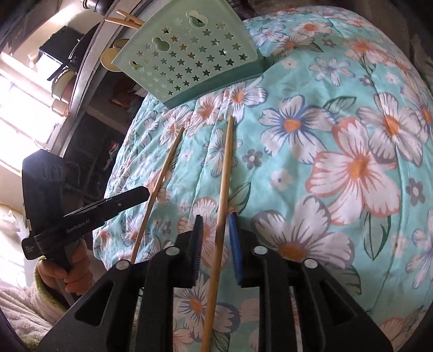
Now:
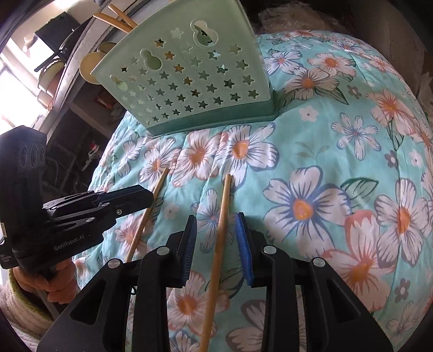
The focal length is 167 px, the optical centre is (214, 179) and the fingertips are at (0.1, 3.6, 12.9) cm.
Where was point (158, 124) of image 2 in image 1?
[173, 97]
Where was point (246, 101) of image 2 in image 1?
[239, 64]
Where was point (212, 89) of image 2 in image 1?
[211, 59]
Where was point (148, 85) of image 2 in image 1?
[161, 64]
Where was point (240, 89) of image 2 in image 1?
[233, 55]
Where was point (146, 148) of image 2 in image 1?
[164, 118]
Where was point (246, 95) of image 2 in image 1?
[238, 59]
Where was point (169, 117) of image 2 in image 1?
[181, 89]
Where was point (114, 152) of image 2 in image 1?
[136, 131]
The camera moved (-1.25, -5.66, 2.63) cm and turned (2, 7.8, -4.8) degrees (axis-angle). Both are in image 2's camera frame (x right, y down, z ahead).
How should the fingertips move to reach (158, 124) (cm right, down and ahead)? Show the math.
Match in image 1: (173, 97)
Lens distortion: too large to triangulate
Depth by eye ≈ 21.2 cm
Right of the camera ≈ -7.6 cm
Down from the camera ≈ -7.5 cm
Offset = (right, down, depth) − fingertips = (-7.6, -7.5, 21.2) − (0.1, 3.6, 12.9) = (-7.7, -11.1, 8.3) cm
Between the fingers? no
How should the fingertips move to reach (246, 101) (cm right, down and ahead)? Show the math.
Match in image 1: (239, 64)
Lens distortion: too large to triangulate
Depth by eye ≈ 15.2 cm
Right of the camera ≈ 3.2 cm
Down from the camera ≈ -7.7 cm
Offset = (right, down, depth) − fingertips = (3.2, -7.7, 15.2) − (0.1, 3.6, 12.9) = (3.1, -11.3, 2.3) cm
Between the fingers? no
